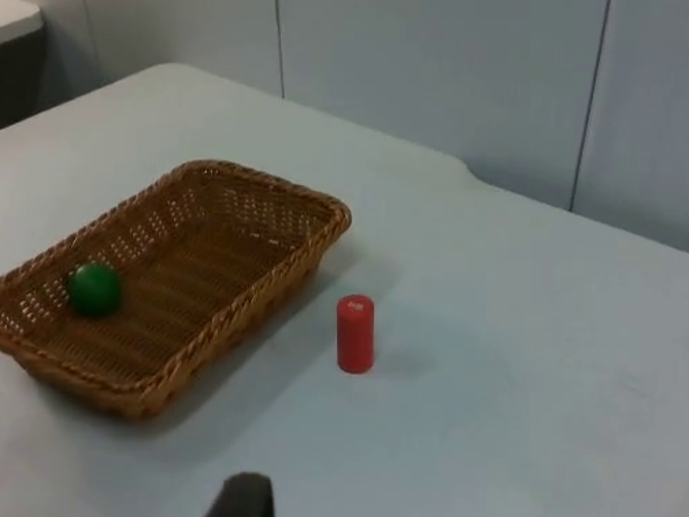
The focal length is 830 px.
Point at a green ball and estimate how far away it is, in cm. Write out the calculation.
Pixel: (93, 288)
Endpoints: (94, 263), (94, 317)
Size in the image = 317 − 263 = 54 px
Real size ≈ 4.5 cm
Distance from the camera = focal length × real size / size in the image = 830 × 4.5 / 54 = 69.2 cm
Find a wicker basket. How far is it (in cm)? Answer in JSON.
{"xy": [215, 244], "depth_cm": 81.2}
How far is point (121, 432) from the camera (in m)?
0.63
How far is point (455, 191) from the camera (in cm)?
89.9
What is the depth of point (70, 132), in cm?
103.6
